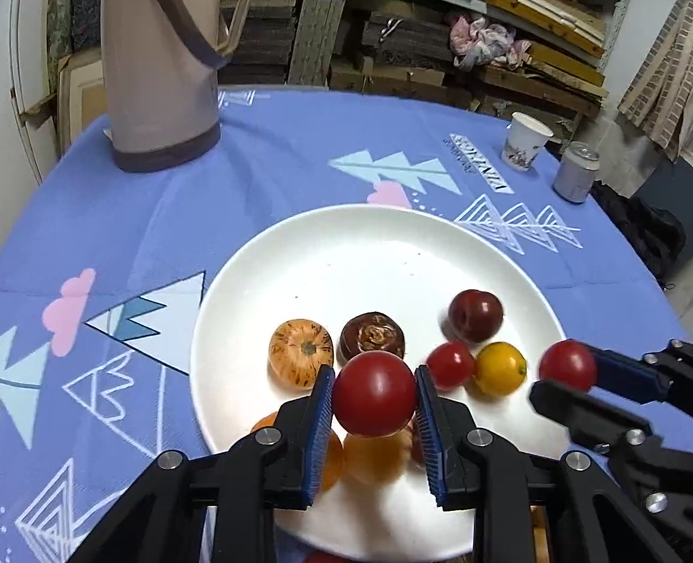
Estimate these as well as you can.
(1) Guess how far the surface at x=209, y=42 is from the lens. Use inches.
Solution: About 11.1 inches from the camera.
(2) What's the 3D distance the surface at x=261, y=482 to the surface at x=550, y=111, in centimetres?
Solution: Looks like 176.6 centimetres.
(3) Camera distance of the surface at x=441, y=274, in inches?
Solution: About 10.7 inches from the camera.
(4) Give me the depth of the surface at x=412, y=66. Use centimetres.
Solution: It's about 114.2 centimetres away.
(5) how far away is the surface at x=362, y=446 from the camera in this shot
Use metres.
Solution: Depth: 0.141 metres.
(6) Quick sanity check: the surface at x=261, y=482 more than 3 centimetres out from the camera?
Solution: yes
